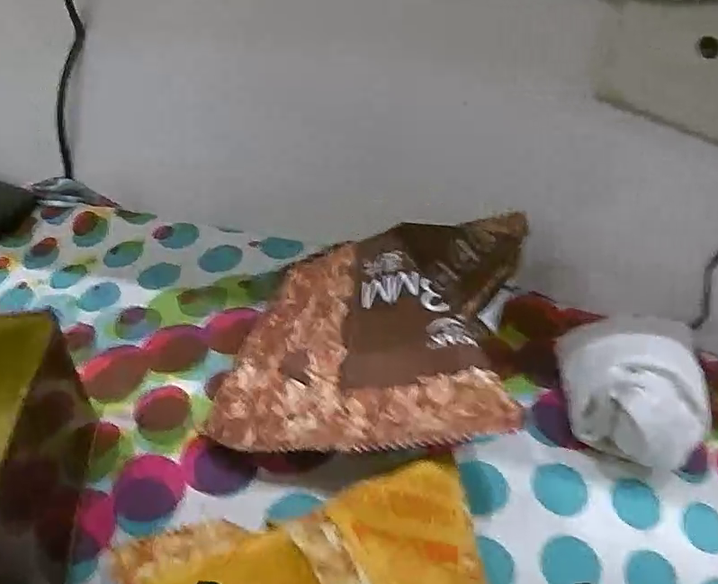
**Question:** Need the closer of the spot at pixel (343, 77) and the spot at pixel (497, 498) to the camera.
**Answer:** It's the spot at pixel (497, 498).

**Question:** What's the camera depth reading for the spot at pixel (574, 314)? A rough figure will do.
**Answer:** I'd estimate 29 cm.

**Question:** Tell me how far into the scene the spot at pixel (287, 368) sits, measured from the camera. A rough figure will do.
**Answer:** The spot at pixel (287, 368) sits about 21 cm away.

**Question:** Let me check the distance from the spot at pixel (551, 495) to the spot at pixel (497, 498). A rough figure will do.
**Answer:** Somewhere around 2 cm.

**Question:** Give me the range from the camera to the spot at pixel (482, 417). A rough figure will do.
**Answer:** About 16 cm.

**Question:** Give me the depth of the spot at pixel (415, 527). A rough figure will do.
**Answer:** The depth is 14 cm.

